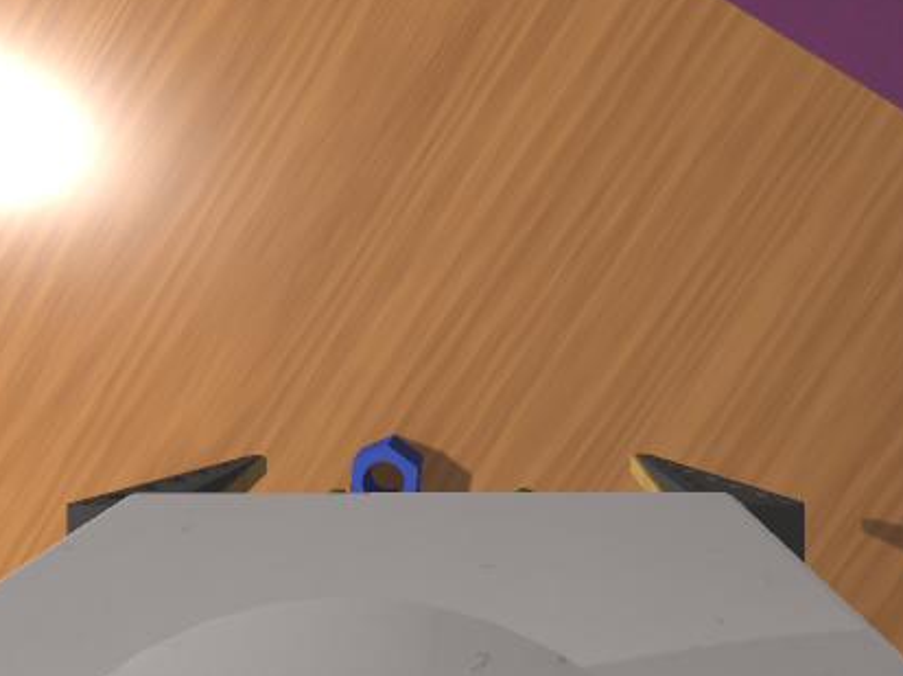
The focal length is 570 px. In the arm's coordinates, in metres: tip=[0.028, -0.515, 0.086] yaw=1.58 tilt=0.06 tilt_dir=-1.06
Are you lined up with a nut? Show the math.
Nut: at (385, 451)
Where the gripper would land: (478, 364)
Error right in the picture ≈ -0.044 m
Error up in the picture ≈ -0.040 m
Picture right, in the arm's axes = (cos(yaw), sin(yaw)) = (cos(1.58), sin(1.58)) = (-0.009, 1.000)
Picture up, in the arm's axes = (-sin(yaw), cos(yaw)) = (-1.000, -0.009)
Move = error right · picture right + error up · picture up = -0.044 · (-0.009, 1.000) + (-0.040) · (-1.000, -0.009) = (0.040, -0.044) m
Target = tip + move = (0.028, -0.515) + (0.040, -0.044) = (0.068, -0.559) m
Distance to move = √(0.040² + (-0.044)²) = 0.059 m
Lined up (within 0.02 m)? 0.059 ≥ 0.02, so no
